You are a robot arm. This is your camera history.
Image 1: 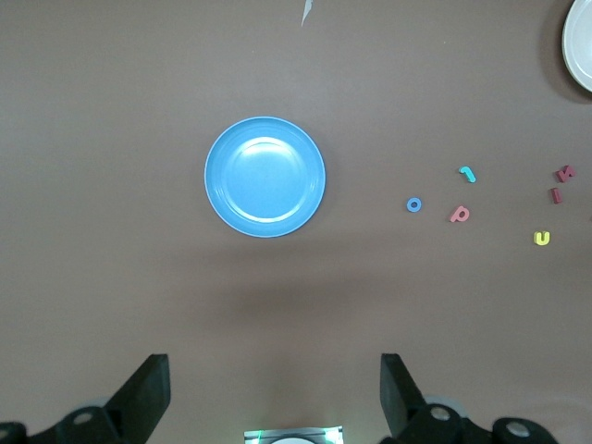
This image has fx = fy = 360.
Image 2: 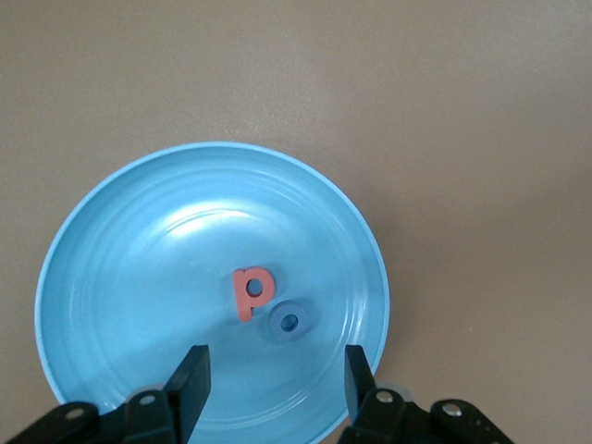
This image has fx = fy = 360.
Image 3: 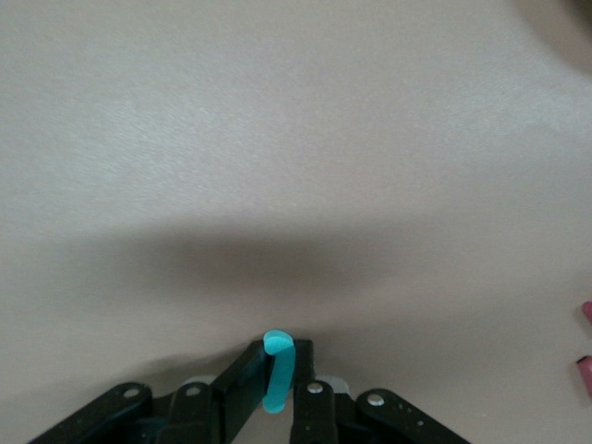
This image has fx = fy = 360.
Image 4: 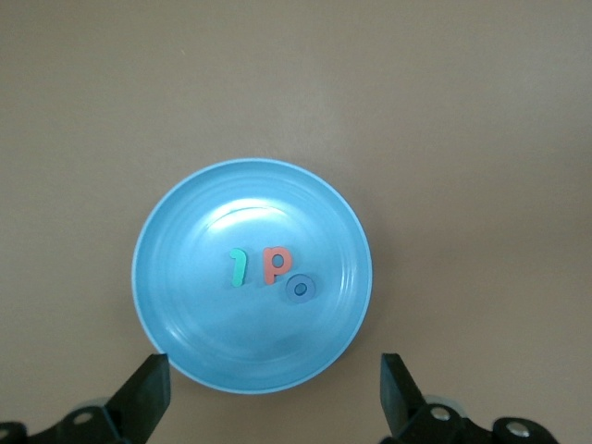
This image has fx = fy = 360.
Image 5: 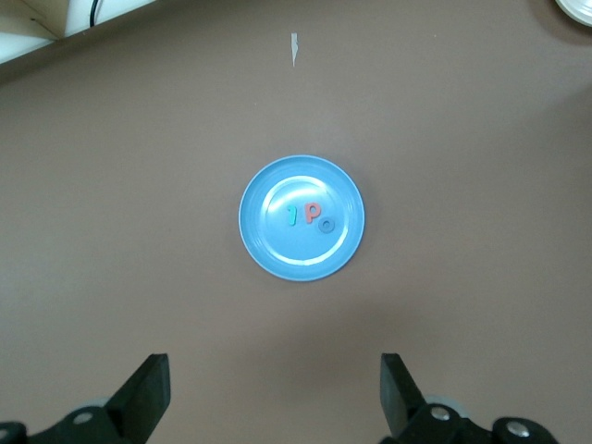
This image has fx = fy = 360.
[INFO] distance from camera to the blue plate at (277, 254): 0.58 m
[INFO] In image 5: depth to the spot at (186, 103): 0.59 m
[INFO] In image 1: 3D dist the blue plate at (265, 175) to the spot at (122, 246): 0.28 m
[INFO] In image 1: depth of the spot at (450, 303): 0.66 m
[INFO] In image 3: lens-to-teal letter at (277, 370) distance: 0.15 m
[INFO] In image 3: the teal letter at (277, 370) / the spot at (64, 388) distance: 0.08 m
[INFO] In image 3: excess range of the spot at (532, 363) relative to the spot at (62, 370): 0.04 m
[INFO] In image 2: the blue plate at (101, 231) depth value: 0.20 m
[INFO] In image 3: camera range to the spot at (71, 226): 0.14 m
